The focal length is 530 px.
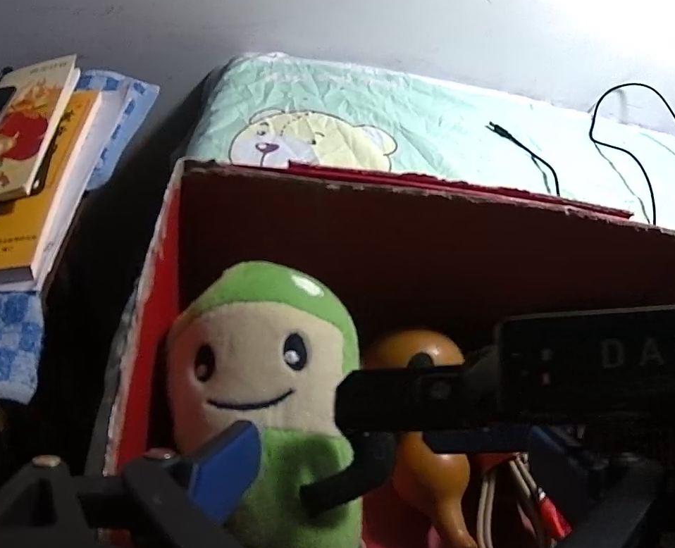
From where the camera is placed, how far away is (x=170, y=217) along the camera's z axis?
0.204 m

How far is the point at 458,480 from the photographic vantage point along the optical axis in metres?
0.241

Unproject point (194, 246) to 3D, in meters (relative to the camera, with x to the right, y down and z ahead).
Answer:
(-0.068, -0.013, 0.242)

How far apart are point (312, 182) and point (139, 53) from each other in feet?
1.614

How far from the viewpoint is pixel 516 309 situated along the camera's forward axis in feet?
0.967

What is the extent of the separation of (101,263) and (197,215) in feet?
2.193

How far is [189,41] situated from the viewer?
582mm

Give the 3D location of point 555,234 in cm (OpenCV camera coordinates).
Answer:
(11.3, -2.1, 25.7)

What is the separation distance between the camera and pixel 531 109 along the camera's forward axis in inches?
24.27

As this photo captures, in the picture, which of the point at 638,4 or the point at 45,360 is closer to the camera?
the point at 45,360

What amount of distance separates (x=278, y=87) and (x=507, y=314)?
373 mm

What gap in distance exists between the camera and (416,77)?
24.17 inches

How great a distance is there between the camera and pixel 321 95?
1.782ft

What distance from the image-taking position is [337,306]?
20.7cm

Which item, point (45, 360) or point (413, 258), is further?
point (45, 360)

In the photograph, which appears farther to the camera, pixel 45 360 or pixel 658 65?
pixel 658 65

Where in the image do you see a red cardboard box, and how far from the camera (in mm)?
(456, 251), 262 mm

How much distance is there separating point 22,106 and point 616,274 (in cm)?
50.8
